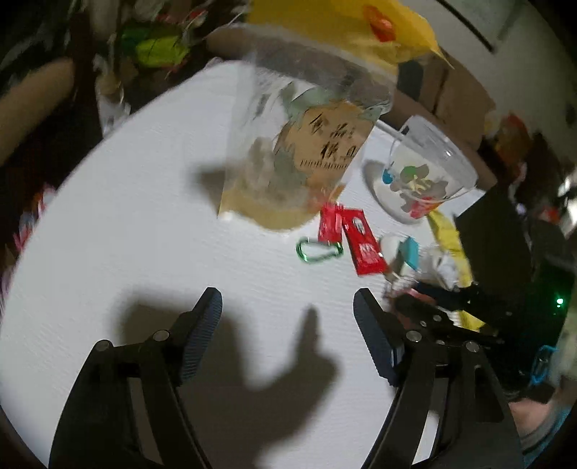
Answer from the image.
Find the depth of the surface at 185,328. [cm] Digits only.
7.6
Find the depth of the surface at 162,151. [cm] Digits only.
19.1
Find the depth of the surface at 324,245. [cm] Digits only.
19.5
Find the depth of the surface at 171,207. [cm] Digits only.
16.4
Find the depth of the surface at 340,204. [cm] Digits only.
22.4
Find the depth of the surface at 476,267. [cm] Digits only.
25.4
